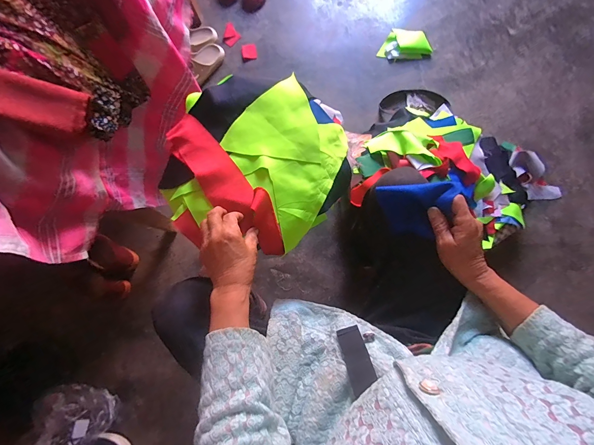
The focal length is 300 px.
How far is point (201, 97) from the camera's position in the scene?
20.73 inches

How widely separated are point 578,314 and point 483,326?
752 millimetres

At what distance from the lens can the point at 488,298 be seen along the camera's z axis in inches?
15.80

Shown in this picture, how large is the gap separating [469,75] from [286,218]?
3.285 ft

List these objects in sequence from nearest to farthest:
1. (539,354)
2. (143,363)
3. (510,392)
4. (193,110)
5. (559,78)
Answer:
(510,392) < (539,354) < (193,110) < (143,363) < (559,78)

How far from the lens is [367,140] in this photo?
2.937 ft

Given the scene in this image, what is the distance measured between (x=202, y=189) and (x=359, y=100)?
0.756 m

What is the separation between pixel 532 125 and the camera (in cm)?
101.1

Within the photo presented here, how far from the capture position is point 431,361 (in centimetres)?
30.3

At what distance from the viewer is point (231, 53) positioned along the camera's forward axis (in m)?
1.096

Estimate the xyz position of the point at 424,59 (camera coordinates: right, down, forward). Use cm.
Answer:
(46.5, -59.7, 108.1)

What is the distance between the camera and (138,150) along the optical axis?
70.0 cm

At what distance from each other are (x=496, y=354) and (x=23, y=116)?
2.337 ft

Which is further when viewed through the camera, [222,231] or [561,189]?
[561,189]

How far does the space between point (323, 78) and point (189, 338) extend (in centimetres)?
95.0

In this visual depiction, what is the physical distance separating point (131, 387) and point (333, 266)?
67.7 centimetres

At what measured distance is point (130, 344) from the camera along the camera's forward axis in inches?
34.35

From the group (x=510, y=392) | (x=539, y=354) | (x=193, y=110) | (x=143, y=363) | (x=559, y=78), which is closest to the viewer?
(x=510, y=392)

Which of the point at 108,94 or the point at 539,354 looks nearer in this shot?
the point at 539,354

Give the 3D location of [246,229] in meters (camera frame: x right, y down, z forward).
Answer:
(-0.084, 0.012, 0.487)

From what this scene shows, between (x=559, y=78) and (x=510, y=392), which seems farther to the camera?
(x=559, y=78)

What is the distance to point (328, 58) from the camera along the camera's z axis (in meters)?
1.054

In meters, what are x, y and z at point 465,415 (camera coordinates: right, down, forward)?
(0.133, 0.152, 0.232)
